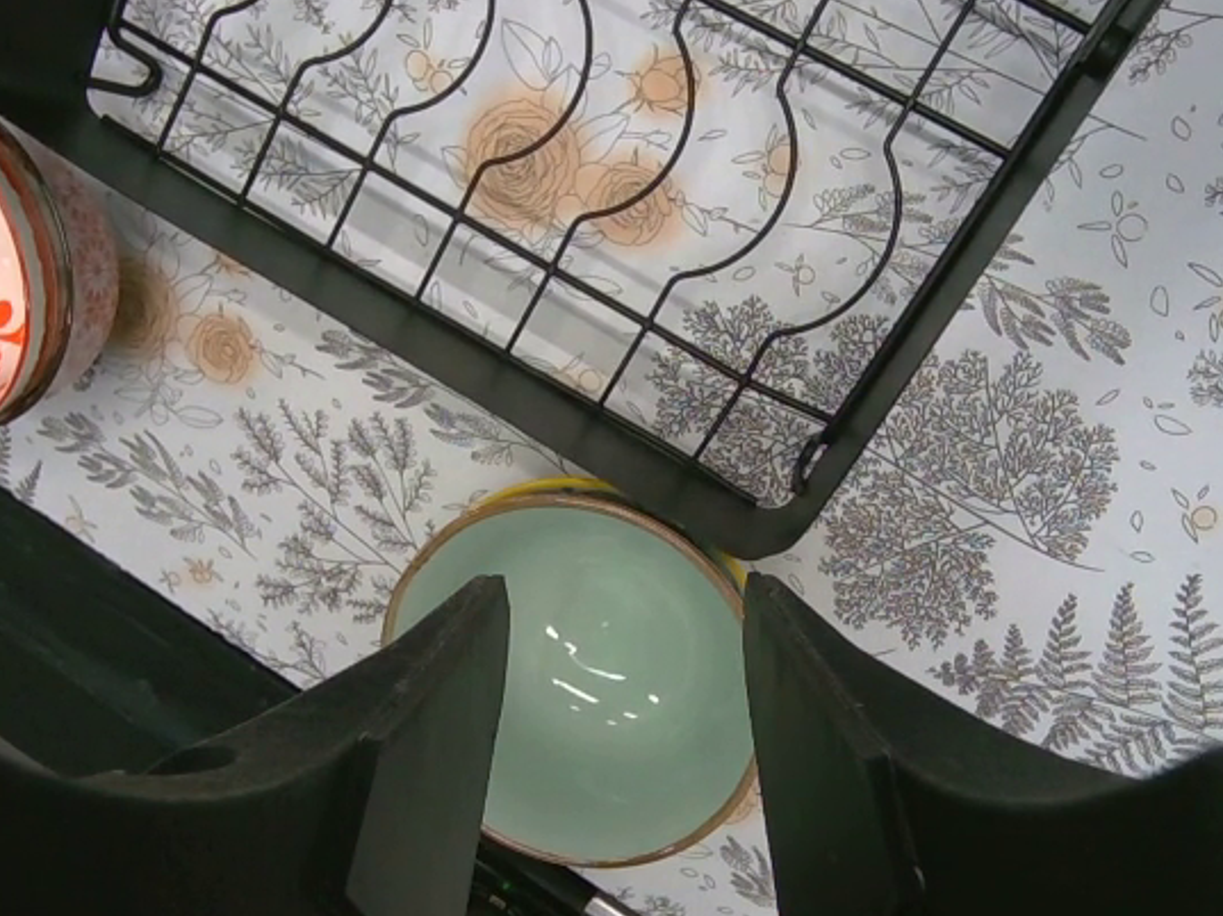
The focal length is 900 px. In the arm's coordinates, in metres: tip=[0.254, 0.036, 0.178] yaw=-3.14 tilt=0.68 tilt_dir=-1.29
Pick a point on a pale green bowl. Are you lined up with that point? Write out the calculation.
Pale green bowl: pixel (622, 748)
Spot straight below the gripper: (737, 431)
Error right in the picture ≈ -0.030 m
Error up in the picture ≈ -0.100 m
Picture right, in the arm's axes = (cos(yaw), sin(yaw)) = (cos(-3.14), sin(-3.14)) = (-1.000, -0.002)
Picture up, in the arm's axes = (-sin(yaw), cos(yaw)) = (0.002, -1.000)
Move = error right × picture right + error up × picture up = -0.030 × (-1.000, -0.002) + (-0.100) × (0.002, -1.000) = (0.030, 0.100) m
New position = tip + move = (0.254, 0.036) + (0.030, 0.100) = (0.284, 0.136) m
Distance to move = √(0.030² + 0.100²) = 0.104 m
Lined up (within 0.02 m)? 0.104 ≥ 0.02, so no
